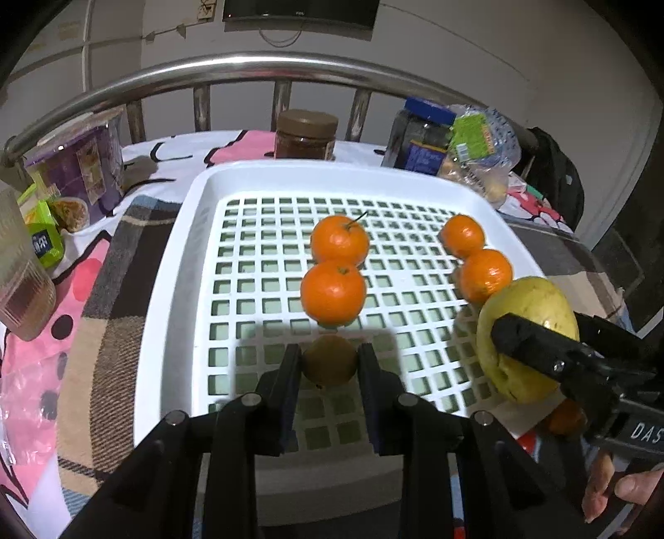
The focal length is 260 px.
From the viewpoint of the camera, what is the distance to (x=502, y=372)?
109mm

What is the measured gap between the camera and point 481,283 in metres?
0.16

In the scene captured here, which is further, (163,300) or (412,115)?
(412,115)

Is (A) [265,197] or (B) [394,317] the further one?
(A) [265,197]

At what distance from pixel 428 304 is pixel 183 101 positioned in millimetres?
483

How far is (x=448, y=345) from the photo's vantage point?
0.15 metres

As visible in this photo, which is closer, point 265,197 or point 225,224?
point 225,224

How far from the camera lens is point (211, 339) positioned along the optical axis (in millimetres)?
130

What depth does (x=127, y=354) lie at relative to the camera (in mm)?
113

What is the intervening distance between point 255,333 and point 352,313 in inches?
2.17

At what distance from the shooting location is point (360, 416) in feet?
0.39

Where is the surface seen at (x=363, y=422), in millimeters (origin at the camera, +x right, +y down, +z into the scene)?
(18, 70, 116)

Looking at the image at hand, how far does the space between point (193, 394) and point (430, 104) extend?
332 millimetres

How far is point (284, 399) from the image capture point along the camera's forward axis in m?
0.08

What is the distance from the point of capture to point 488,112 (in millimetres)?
247

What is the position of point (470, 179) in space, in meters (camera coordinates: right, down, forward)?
(0.204, -0.152, 0.303)

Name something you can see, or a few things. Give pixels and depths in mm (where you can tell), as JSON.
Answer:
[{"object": "brown-lid jar", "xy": [306, 135], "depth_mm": 242}, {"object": "steel rail", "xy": [250, 67]}, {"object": "small brownish fruit", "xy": [330, 360], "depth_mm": 108}, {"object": "bagged snack", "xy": [483, 149], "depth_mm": 273}, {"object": "blue-lid jar", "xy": [419, 136], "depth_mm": 237}, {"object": "white slotted tray", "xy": [187, 232], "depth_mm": 145}]

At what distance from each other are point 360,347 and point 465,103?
0.55m
